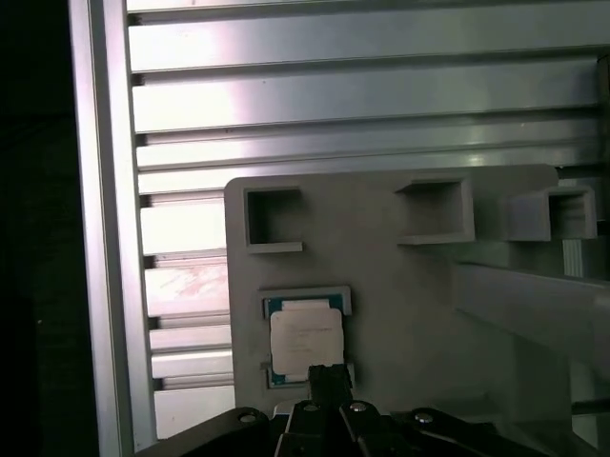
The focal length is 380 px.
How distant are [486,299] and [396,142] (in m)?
0.113

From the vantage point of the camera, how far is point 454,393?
0.242 metres

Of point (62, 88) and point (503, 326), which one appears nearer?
point (503, 326)

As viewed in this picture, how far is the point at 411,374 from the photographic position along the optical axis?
241 mm

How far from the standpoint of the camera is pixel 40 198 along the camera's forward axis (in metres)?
1.064

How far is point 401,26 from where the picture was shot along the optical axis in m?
0.248

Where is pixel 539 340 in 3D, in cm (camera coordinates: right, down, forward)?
(9.6, 4.3, 15.2)

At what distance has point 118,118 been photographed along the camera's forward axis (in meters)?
0.244

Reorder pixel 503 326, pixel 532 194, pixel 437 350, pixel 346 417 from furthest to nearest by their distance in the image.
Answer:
1. pixel 437 350
2. pixel 532 194
3. pixel 503 326
4. pixel 346 417

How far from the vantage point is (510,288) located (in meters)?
0.175

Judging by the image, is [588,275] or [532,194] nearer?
[532,194]

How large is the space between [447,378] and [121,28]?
0.310 meters

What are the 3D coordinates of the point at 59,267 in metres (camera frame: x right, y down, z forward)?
(-0.695, 0.095, 1.064)

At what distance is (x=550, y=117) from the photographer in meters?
0.251

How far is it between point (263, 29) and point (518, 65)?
171 millimetres

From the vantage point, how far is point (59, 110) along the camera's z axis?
105.9 cm

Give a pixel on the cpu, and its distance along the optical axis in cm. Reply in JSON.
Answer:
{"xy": [305, 337], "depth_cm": 22.4}

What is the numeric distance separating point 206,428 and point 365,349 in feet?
0.528
